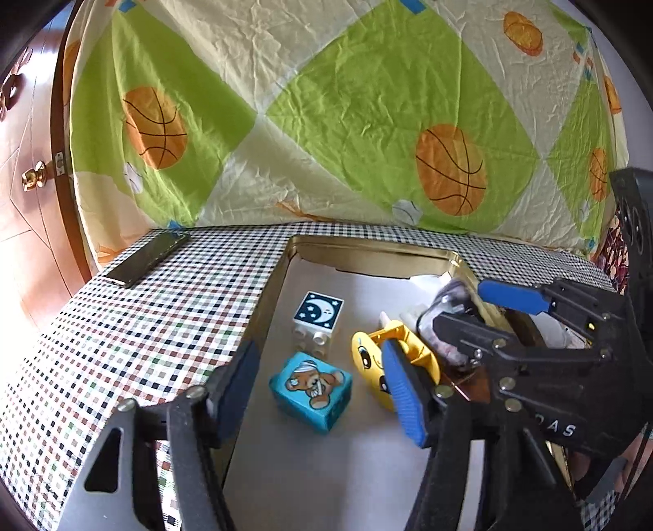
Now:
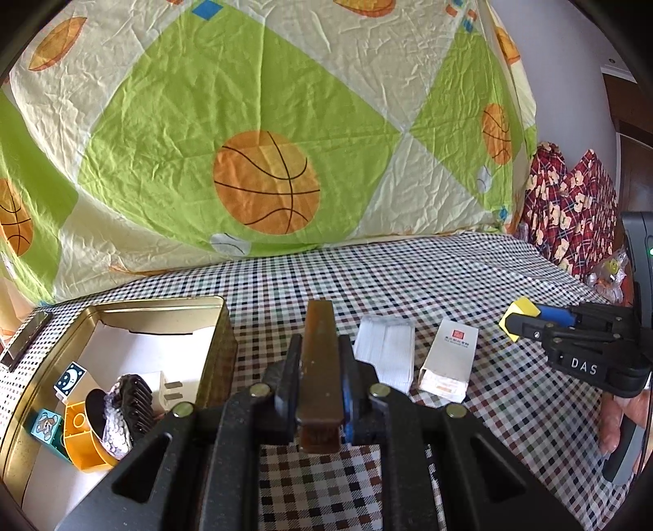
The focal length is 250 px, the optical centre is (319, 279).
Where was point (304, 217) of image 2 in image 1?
[471, 206]
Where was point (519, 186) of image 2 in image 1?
[605, 223]
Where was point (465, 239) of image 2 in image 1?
[564, 257]
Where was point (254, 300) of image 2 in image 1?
hidden
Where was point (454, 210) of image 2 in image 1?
[561, 230]
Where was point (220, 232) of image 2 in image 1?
[407, 199]
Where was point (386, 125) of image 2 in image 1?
[533, 150]
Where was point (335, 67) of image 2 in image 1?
[507, 93]
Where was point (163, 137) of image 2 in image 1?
[378, 102]
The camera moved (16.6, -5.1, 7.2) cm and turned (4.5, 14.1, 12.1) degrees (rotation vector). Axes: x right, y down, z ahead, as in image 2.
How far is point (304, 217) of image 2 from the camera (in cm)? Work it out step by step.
In image 1: (471, 206)
Lens distortion: too large to triangulate
Estimated depth ≈ 36.9 cm
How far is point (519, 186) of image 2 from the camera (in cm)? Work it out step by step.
In image 1: (605, 223)
Lens distortion: too large to triangulate
Estimated depth ≈ 53.7 cm
